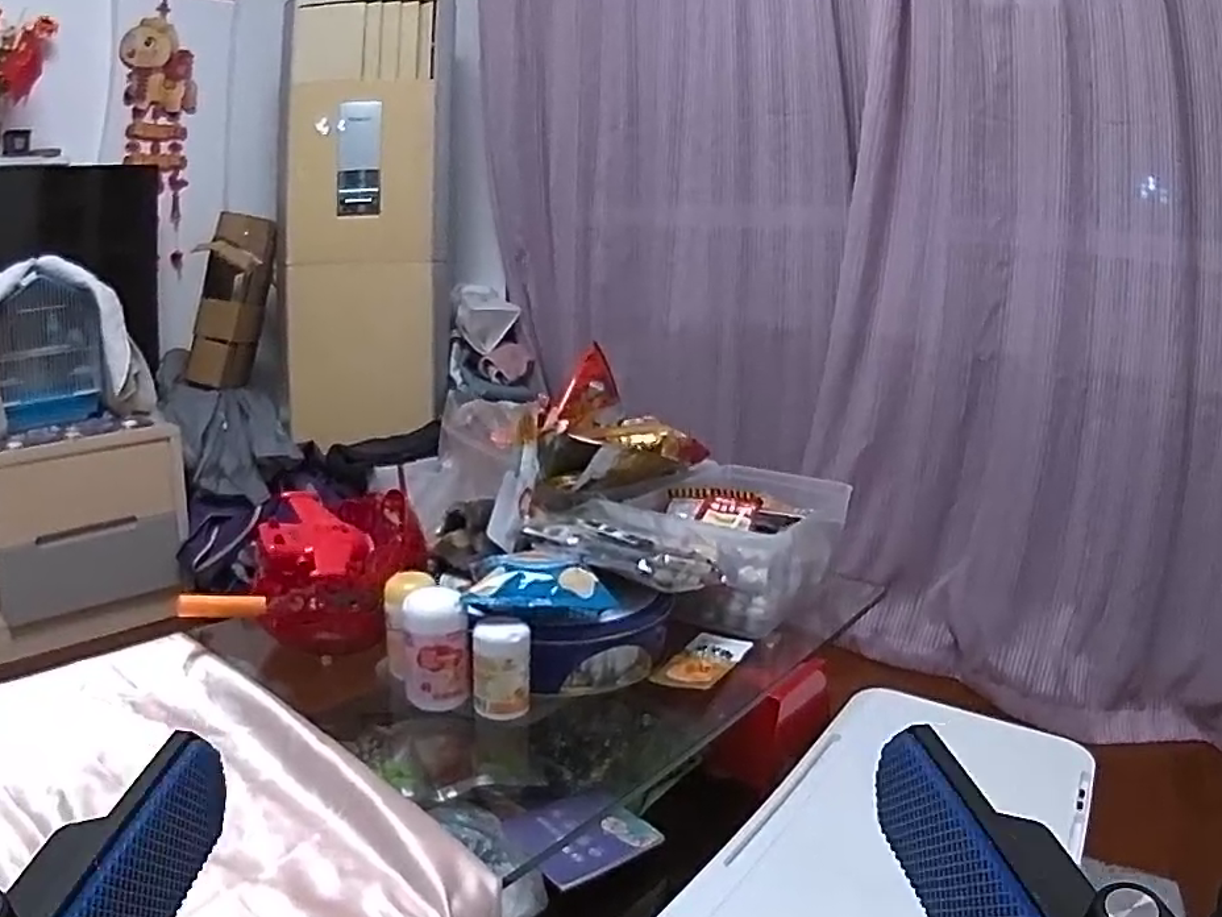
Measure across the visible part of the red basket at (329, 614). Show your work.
Physical span: about 18.4 cm
Opposite edges: (275, 637), (418, 527)
Span in pixels = sqrt((418 - 275)^2 + (637 - 527)^2) = 180 px
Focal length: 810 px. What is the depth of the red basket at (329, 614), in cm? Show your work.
Depth = focal length * physical span / span in pixels = 810 * 18.4 / 180 = 82.8 cm
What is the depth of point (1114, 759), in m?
1.244
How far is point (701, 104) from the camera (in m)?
1.807
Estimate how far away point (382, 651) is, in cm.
83.8
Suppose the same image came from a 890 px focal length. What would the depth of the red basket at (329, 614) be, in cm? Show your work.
Depth = focal length * physical span / span in pixels = 890 * 18.4 / 180 = 91.0 cm
